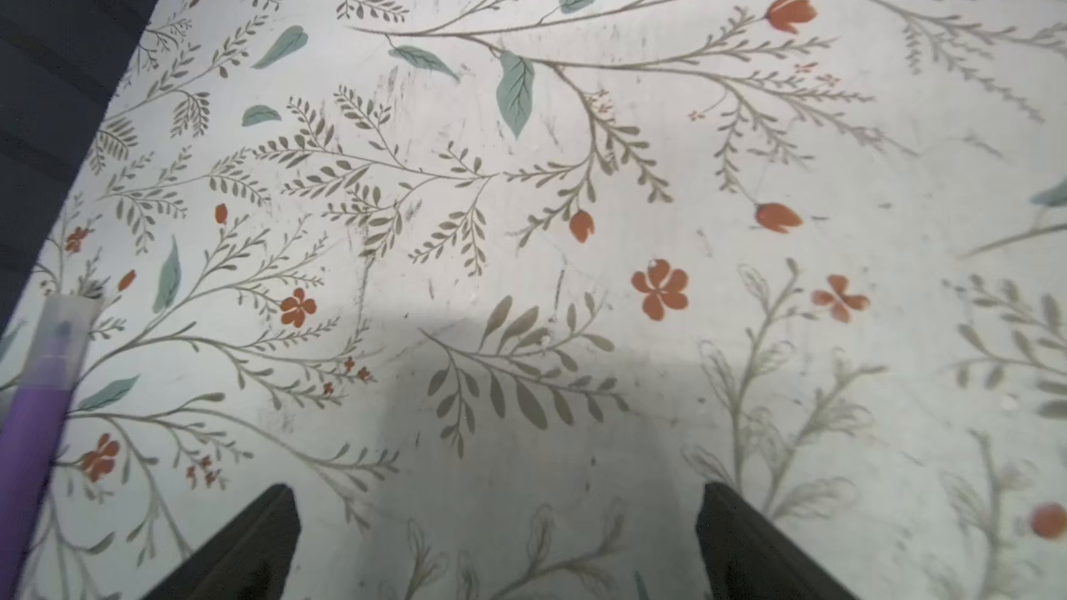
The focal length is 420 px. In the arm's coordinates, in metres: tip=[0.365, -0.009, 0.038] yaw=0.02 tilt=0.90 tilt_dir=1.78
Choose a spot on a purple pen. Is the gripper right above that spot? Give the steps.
Purple pen: pixel (21, 462)
Where the gripper would land: (514, 492)
Offset right in the image: about -0.191 m
Offset up in the image: about 0.009 m
Image right, in the arm's axes = (cos(yaw), sin(yaw)) = (cos(0.02), sin(0.02)) = (1.000, 0.020)
Image up, in the arm's axes = (-sin(yaw), cos(yaw)) = (-0.020, 1.000)
Move = offset right * image right + offset up * image up = -0.191 * (1.000, 0.020) + 0.009 * (-0.020, 1.000) = (-0.191, 0.005) m
New position = tip + move = (0.365, -0.009) + (-0.191, 0.005) = (0.174, -0.004) m
Length of the move = sqrt((-0.191)^2 + 0.005^2) = 0.191 m
Lined up (within 0.02 m)? 0.191 >= 0.02, so no
